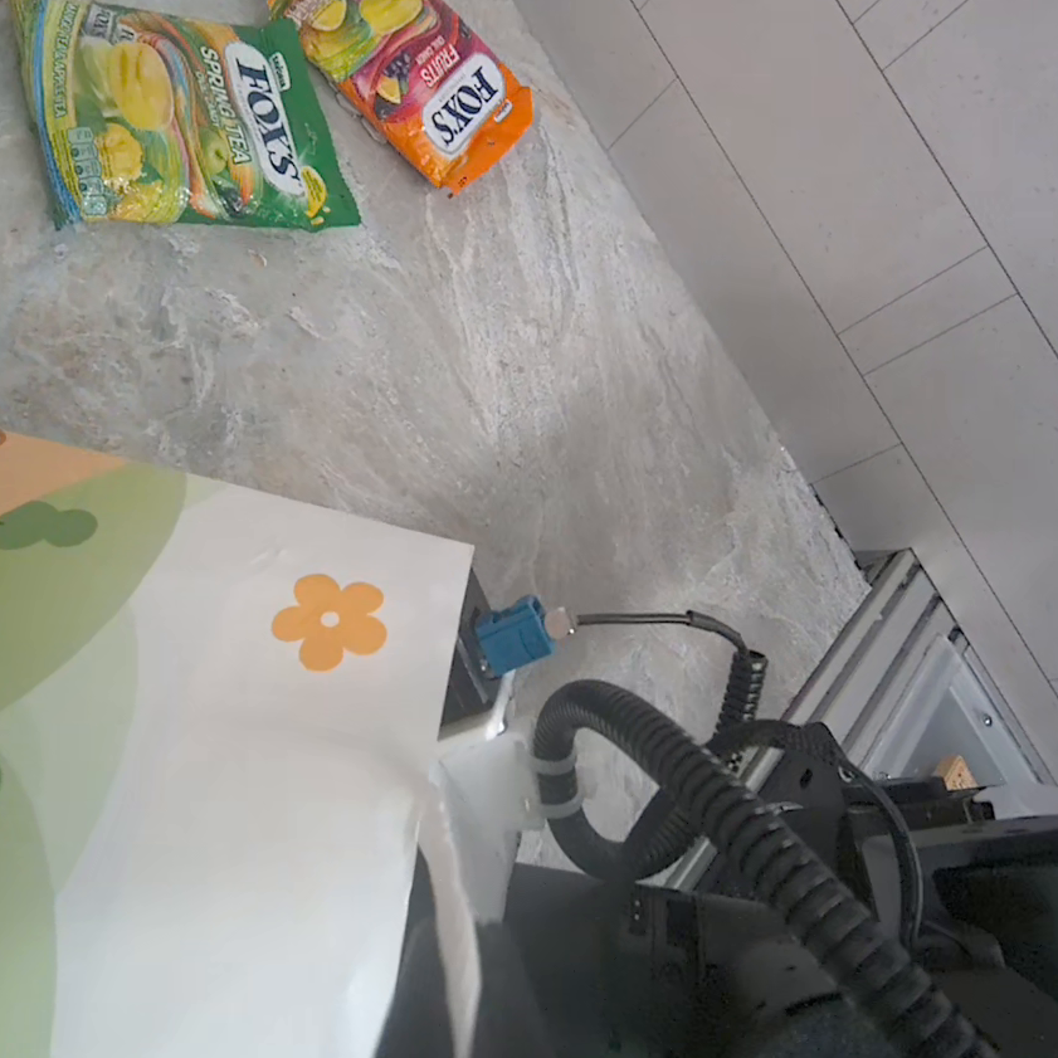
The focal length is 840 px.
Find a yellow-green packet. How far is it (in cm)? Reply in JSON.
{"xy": [184, 113], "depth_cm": 43.6}
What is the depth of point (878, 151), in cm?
58.9
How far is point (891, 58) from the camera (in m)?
0.56
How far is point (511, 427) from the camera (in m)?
0.52
